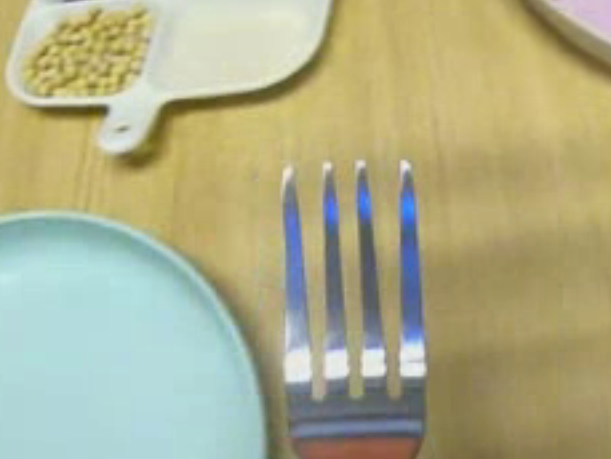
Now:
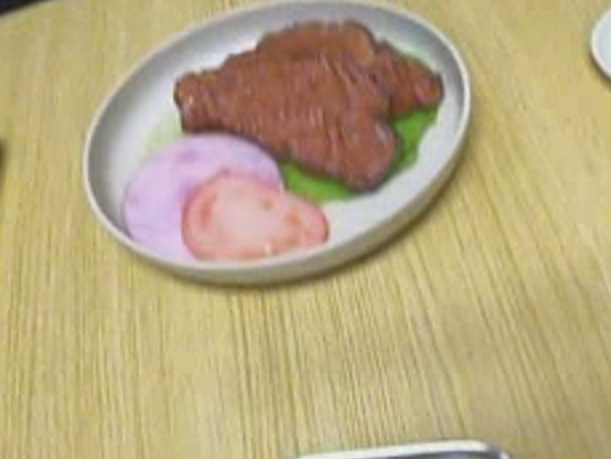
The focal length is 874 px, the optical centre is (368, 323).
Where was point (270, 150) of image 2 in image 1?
out of view
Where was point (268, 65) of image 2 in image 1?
out of view
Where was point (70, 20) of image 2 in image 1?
out of view
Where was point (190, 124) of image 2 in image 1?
out of view
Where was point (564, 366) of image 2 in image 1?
out of view
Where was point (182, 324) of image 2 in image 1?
out of view
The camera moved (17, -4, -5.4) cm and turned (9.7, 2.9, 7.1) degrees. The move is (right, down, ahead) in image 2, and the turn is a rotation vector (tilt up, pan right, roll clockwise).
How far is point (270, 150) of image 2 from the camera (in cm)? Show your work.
Match in image 1: out of view, so can't triangulate
Depth ≈ 43.1 cm
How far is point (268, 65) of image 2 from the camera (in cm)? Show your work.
Match in image 1: out of view, so can't triangulate
Depth ≈ 45.4 cm
